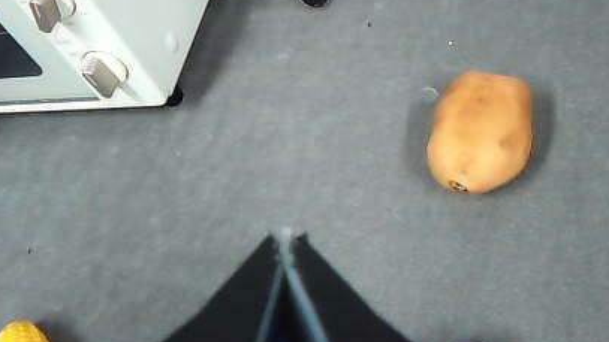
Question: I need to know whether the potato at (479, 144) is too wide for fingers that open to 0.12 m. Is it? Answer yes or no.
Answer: No

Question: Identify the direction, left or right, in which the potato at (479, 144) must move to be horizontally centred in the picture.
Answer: Left

